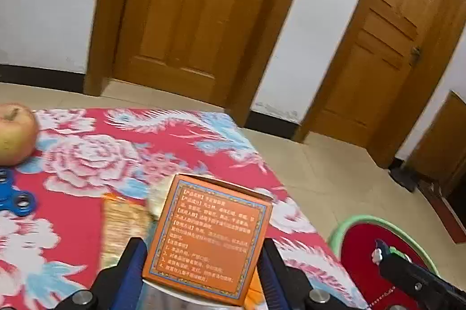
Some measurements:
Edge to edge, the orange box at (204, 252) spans 4.3 cm.
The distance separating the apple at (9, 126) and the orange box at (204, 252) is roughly 23.9 cm.
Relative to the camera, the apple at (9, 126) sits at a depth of 22.3 cm.
